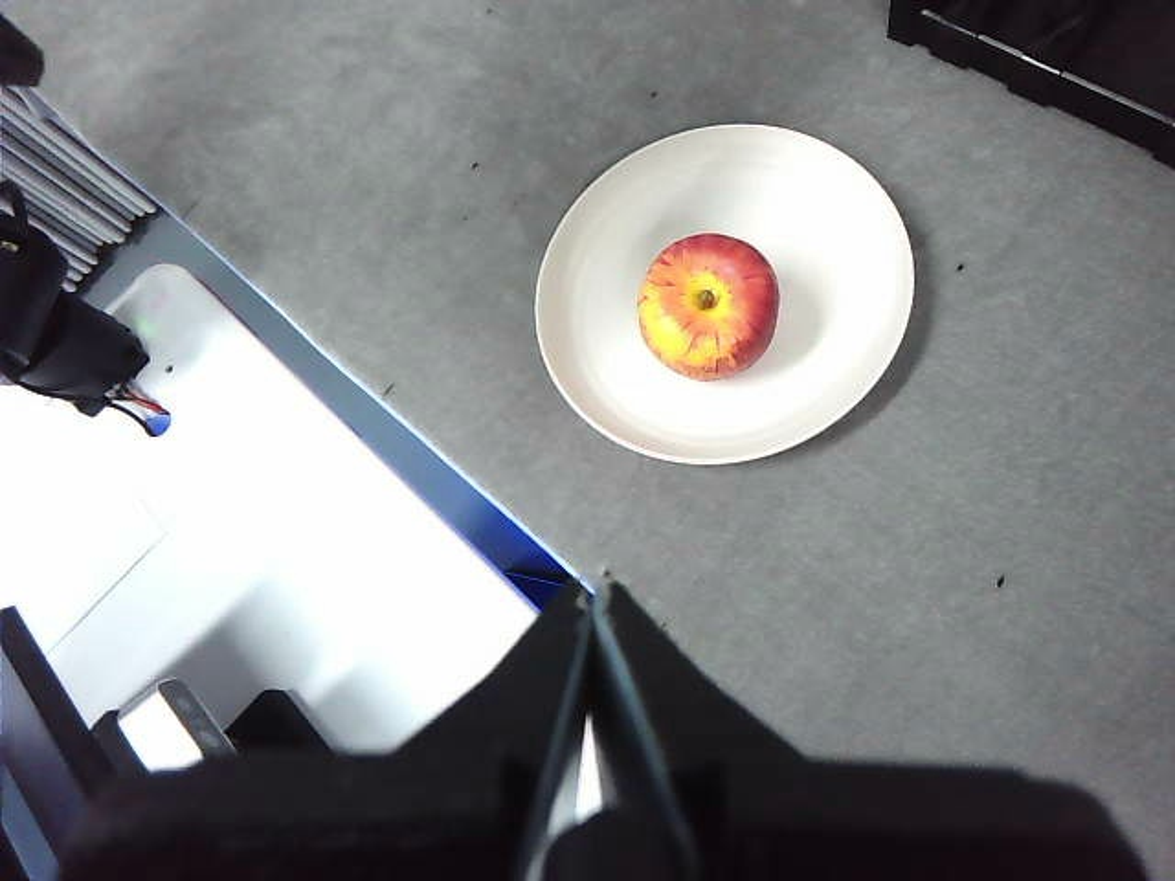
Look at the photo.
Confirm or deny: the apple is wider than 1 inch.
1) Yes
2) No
1)
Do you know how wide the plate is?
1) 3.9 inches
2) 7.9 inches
2)
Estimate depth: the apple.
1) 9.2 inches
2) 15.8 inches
2)
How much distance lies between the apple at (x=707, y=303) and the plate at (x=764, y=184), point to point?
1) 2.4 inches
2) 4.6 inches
2)
